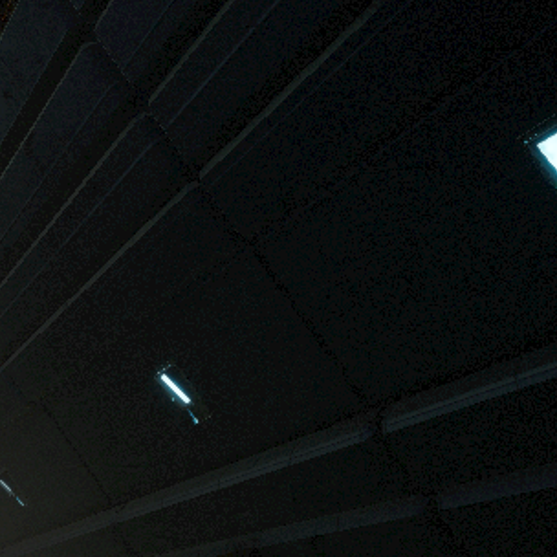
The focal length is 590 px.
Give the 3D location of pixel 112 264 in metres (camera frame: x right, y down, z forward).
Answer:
(-2.06, -0.20, 7.25)

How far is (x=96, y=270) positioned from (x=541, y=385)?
5.53 m

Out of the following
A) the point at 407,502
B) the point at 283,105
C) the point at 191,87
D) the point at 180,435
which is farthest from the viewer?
the point at 180,435

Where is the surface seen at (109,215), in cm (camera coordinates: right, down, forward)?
(-202, -77, 689)

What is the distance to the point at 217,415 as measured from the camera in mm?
7754

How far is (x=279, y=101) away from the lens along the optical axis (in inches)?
200

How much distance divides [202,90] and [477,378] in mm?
3741

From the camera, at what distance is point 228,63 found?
5167 millimetres

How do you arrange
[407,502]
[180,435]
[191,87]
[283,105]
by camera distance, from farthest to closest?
[180,435], [407,502], [191,87], [283,105]

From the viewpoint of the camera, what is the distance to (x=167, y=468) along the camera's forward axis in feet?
29.2

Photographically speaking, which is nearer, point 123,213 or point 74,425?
point 123,213

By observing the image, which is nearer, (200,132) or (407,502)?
(200,132)

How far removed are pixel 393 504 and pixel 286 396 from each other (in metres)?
1.63

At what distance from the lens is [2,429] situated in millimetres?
11449

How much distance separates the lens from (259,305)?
6533 mm

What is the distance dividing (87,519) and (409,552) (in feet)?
23.3

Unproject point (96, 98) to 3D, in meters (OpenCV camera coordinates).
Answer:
(-1.98, -1.97, 6.20)

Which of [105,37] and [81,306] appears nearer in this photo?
[105,37]

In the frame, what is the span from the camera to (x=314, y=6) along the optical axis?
4.54 m

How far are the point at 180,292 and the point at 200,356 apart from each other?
0.89 meters

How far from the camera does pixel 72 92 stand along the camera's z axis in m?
6.35

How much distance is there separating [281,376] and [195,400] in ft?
4.98

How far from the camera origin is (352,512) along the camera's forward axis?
7.08 meters
